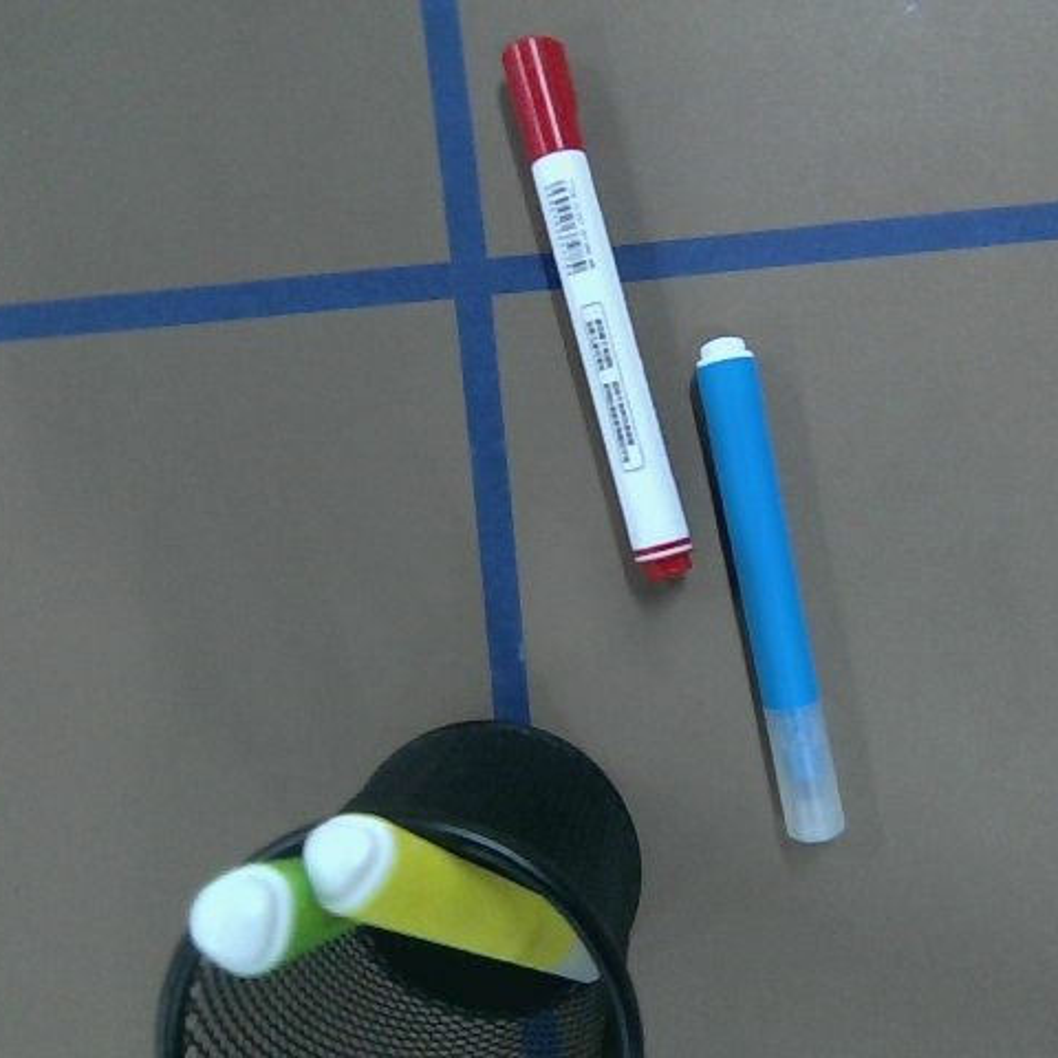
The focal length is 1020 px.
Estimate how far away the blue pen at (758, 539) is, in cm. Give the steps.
Physical span ≈ 13.3 cm
Endpoints: (720, 338), (816, 840)
Span in the image = sqrt((816 - 720)^2 + (840 - 338)^2) = 511 px
Depth = focal length * physical span / span in the image = 1020 * 13.3 / 511 = 26.5 cm
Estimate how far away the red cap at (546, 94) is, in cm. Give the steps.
Physical span ≈ 1.5 cm
Endpoints: (515, 103), (573, 88)
Span in the image = sqrt((573 - 515)^2 + (103 - 88)^2) = 60 px
Depth = focal length * physical span / span in the image = 1020 * 1.5 / 60 = 25.5 cm
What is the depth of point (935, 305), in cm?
27.2
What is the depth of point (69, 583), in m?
0.28
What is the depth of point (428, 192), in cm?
27.5
